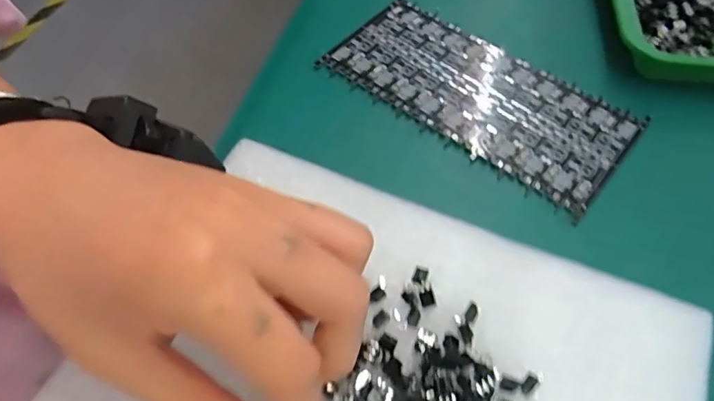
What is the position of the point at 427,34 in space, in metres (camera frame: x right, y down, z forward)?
(0.042, -0.099, 0.310)

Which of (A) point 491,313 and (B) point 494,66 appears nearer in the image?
(A) point 491,313

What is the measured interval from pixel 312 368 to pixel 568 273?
0.389 feet

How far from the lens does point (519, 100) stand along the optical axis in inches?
11.02

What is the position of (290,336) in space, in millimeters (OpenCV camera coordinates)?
(-18, 37, 142)

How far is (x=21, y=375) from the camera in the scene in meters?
0.265

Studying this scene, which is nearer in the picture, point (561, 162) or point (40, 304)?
point (40, 304)

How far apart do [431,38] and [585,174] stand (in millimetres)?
121

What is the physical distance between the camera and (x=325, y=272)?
0.502 feet

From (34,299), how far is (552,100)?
24.8 cm

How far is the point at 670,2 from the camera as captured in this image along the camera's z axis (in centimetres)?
30.9

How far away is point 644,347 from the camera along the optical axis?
0.195 meters

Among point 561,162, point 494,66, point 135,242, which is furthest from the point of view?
point 494,66

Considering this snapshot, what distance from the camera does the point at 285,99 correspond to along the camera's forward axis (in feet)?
1.043

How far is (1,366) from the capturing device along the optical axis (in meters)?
0.263

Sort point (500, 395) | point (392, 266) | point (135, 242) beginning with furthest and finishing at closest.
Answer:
point (392, 266) > point (500, 395) > point (135, 242)

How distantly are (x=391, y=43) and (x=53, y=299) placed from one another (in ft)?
0.735

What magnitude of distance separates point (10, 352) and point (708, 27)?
42.4cm

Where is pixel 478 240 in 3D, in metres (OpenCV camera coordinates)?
(0.051, 0.017, 0.220)

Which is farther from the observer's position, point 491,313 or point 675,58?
point 675,58

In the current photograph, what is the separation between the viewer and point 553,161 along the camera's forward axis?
25.5 cm

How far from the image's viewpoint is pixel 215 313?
13.2cm

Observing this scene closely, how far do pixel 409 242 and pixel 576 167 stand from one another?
98 millimetres
